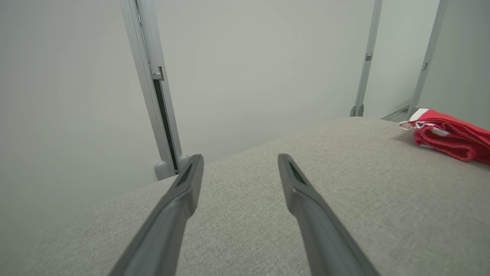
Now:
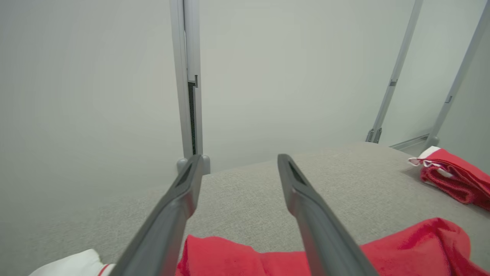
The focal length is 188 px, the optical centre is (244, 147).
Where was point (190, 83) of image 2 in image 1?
[155, 79]
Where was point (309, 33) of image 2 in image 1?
[278, 11]
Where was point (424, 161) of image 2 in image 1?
[416, 122]
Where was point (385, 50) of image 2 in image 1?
[357, 23]
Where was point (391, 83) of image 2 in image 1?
[367, 58]
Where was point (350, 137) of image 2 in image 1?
[334, 117]
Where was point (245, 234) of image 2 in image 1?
[225, 233]
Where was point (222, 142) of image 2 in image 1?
[202, 138]
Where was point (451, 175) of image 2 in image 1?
[447, 133]
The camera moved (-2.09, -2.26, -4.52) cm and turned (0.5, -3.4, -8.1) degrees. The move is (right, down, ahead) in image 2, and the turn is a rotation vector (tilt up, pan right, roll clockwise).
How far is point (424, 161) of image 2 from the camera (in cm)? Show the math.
Same point in image 1: (416, 122)
Lens distortion: too large to triangulate
Depth ≈ 33.3 cm
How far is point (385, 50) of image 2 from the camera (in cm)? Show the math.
Same point in image 1: (357, 23)
Lens distortion: too large to triangulate
Depth ≈ 81.3 cm
